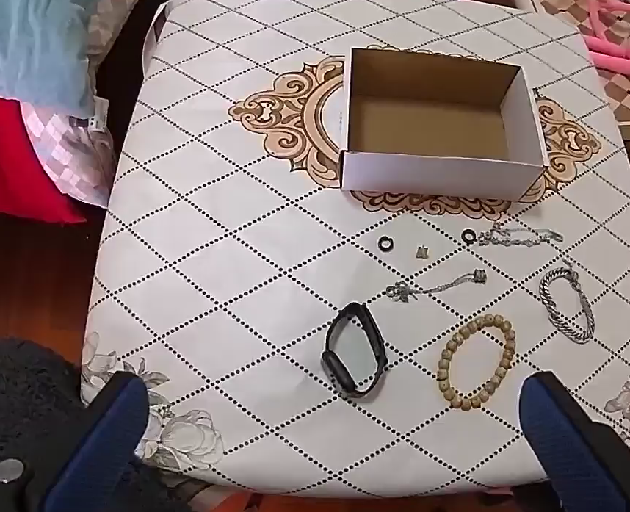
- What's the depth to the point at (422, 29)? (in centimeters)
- Approx. 49.4 centimeters.
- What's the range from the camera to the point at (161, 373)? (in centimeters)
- Approx. 36.7 centimeters.
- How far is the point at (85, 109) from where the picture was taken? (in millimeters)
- Approx. 495 millimeters.
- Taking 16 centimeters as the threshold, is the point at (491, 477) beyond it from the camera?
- Yep.
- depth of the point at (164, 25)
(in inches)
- Approx. 20.1 inches.
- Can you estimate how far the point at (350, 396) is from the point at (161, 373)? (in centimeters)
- Approx. 16.3 centimeters.
